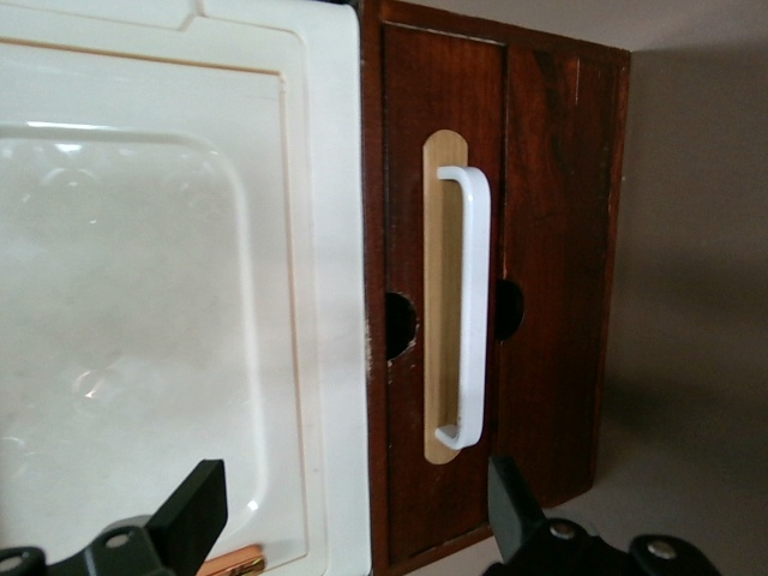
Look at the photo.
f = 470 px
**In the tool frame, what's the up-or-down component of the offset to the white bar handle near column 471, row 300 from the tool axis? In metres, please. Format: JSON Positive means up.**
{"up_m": 0.033}

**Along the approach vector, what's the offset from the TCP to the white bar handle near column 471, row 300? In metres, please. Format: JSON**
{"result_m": 0.098}

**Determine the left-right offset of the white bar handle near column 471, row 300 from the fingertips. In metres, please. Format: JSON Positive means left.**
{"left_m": -0.058}

